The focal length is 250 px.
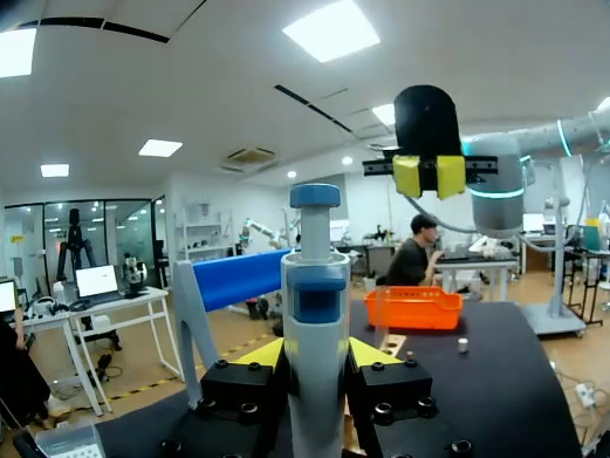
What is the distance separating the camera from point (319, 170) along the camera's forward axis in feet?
18.497

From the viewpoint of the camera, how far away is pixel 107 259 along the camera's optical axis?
4.163 m

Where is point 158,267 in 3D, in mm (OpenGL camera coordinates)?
(-3479, -851, -5122)

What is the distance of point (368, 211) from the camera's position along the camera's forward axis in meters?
5.776

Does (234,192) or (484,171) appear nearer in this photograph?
(484,171)

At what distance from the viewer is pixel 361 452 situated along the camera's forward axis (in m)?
0.211

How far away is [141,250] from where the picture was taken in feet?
16.089

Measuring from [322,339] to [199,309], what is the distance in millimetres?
248

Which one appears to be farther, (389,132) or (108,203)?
(108,203)

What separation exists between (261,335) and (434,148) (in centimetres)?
271.0

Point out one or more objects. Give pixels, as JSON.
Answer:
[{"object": "pipette", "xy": [316, 307]}]

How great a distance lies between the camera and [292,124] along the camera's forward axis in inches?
131.38

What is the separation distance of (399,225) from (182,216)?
15.161 feet

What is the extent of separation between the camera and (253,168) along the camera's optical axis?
16.856ft

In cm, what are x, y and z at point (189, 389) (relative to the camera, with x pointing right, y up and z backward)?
(-20.1, -26.7, -32.4)

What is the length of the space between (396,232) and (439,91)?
550.5 cm

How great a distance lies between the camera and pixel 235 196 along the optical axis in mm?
5587

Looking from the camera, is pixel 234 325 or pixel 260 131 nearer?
pixel 234 325
